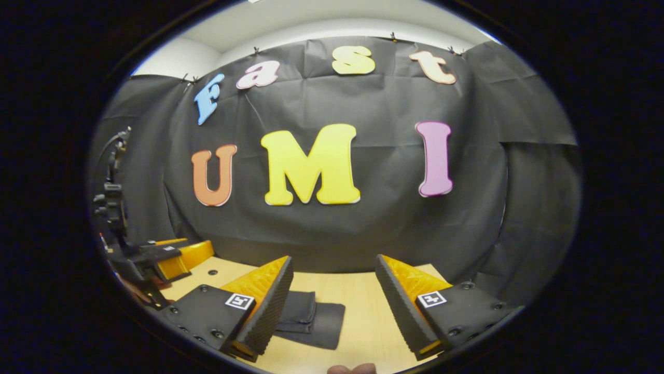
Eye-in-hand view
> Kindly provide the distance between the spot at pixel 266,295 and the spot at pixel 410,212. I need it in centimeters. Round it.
Approx. 57 cm.
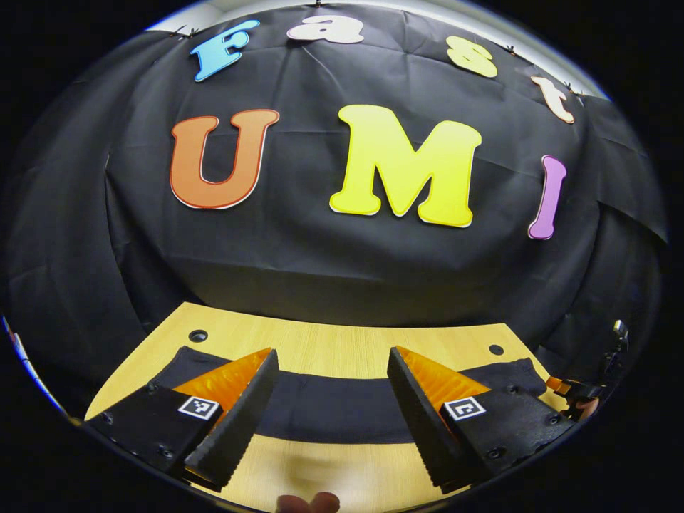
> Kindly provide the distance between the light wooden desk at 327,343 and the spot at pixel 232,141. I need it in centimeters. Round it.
Approx. 61 cm.
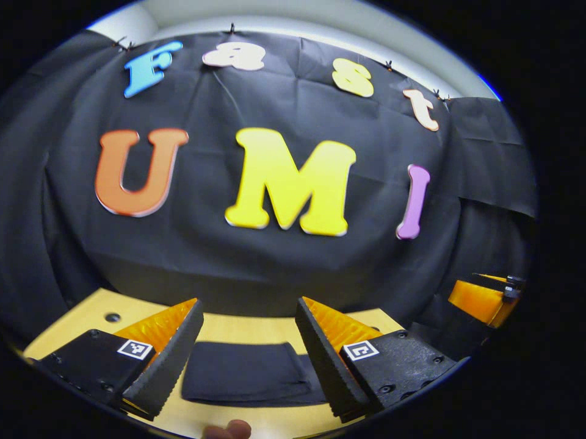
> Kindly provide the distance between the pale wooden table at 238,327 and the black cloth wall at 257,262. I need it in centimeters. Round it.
Approx. 25 cm.
